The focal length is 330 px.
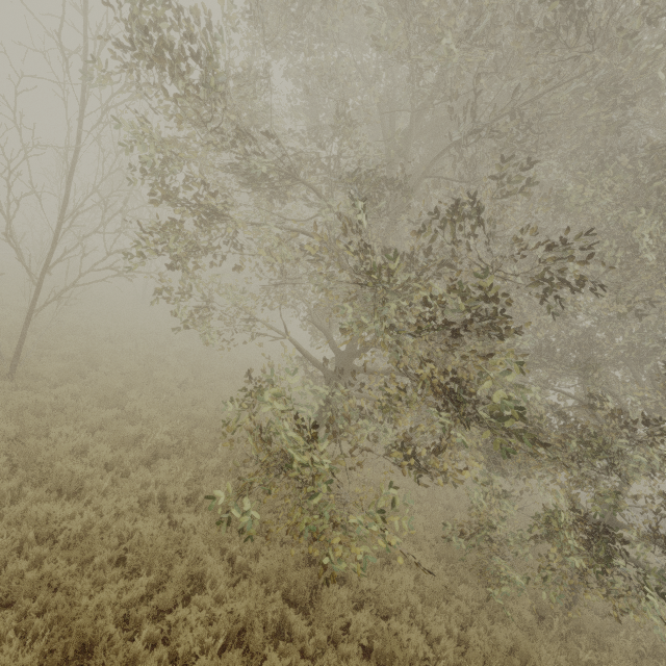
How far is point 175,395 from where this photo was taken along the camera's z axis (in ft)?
39.1

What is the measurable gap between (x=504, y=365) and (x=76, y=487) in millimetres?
8195

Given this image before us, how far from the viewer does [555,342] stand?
945cm

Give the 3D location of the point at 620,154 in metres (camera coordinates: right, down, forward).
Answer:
(5.73, -3.56, 6.64)

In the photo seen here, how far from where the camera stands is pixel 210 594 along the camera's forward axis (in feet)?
17.3

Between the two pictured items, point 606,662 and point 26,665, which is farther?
point 606,662

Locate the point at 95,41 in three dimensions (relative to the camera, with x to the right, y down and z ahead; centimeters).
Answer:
(-650, -798, 911)

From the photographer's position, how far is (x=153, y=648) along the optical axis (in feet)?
15.4

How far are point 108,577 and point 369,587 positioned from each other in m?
4.54

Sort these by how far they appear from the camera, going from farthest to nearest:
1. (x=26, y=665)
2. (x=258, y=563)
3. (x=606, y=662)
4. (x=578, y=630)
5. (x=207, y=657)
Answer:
(x=578, y=630) → (x=606, y=662) → (x=258, y=563) → (x=207, y=657) → (x=26, y=665)

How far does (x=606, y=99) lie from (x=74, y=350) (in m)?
16.6

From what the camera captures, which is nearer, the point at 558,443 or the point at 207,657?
the point at 207,657

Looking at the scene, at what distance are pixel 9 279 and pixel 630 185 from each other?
25161 mm

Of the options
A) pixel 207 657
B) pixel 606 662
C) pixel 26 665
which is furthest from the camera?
pixel 606 662

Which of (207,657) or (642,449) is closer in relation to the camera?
(207,657)

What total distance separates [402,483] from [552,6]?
11.6 metres

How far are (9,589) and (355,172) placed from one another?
27.3ft

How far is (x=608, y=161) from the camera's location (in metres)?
6.56

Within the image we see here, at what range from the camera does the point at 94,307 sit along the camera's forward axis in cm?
1775

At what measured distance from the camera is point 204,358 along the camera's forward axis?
1570cm

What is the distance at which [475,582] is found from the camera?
7652mm

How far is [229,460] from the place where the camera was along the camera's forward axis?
9258 millimetres

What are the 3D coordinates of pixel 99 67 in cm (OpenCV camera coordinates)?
(-399, -454, 568)
